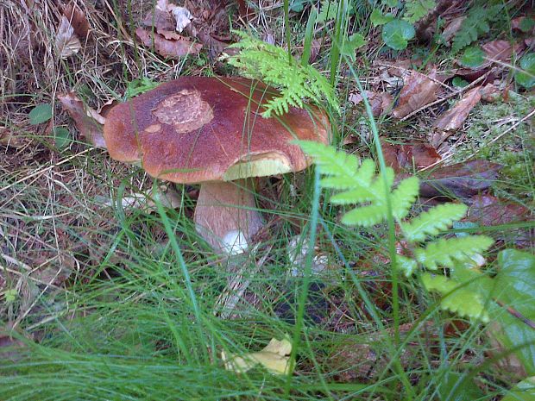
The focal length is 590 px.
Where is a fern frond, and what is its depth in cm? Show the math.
Pixel: (281, 75)
Edges: (231, 45), (337, 109)
Span in pixels = √((337 - 231)² + (109 - 45)²) = 124 px
Actual span ≈ 10.0 cm
Distance = focal length · actual span / span in pixels = 590 · 10.0 / 124 = 47.6 cm
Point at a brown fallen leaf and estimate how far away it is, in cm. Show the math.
Pixel: (460, 179)
Edges: (401, 177), (500, 168)
Span in pixels = √((500 - 401)² + (177 - 168)²) = 99 px
Actual span ≈ 8.4 cm
Distance = focal length · actual span / span in pixels = 590 · 8.4 / 99 = 50.1 cm
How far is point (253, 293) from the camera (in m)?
0.45
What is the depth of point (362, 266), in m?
0.43
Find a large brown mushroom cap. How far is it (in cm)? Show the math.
Pixel: (210, 132)
Edges: (103, 130), (328, 134)
Span in pixels = √((328 - 103)² + (134 - 130)²) = 225 px
Actual span ≈ 17.1 cm
Distance = focal length · actual span / span in pixels = 590 · 17.1 / 225 = 44.8 cm
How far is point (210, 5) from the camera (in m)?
0.70
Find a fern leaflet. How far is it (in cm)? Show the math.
Pixel: (414, 230)
Edges: (297, 142), (487, 313)
Span in pixels = √((487 - 297)² + (313 - 142)²) = 256 px
Actual span ≈ 13.3 cm
Distance = focal length · actual span / span in pixels = 590 · 13.3 / 256 = 30.7 cm
